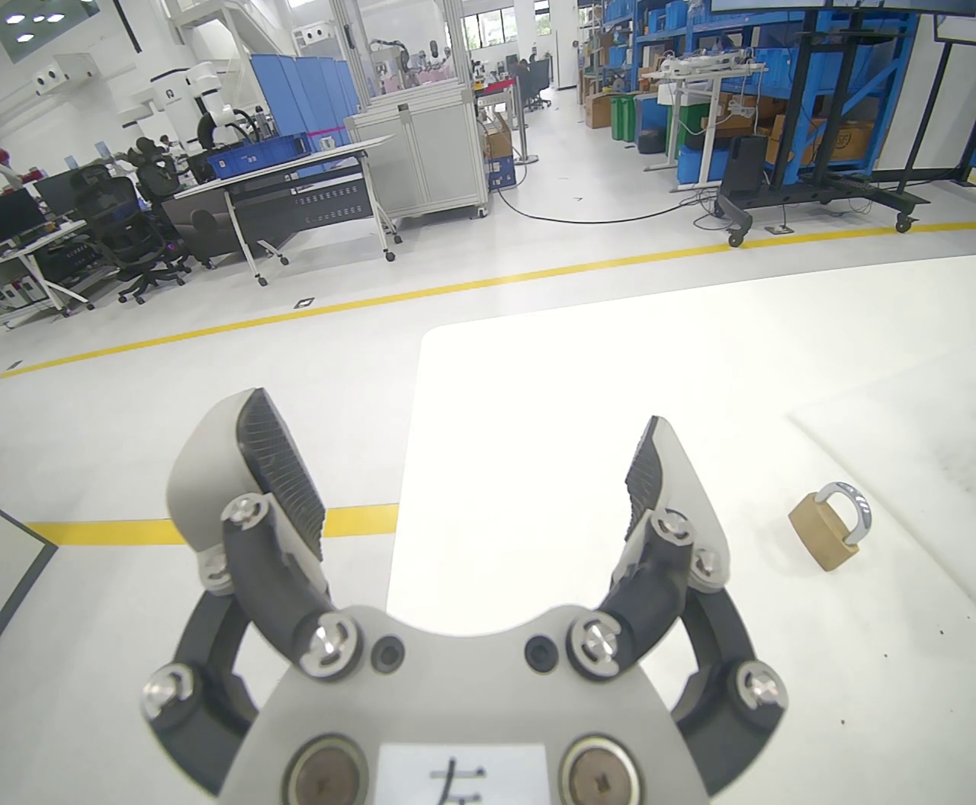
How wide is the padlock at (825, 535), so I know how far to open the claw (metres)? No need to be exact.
about 0.05 metres
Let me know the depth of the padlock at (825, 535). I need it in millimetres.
about 236 millimetres
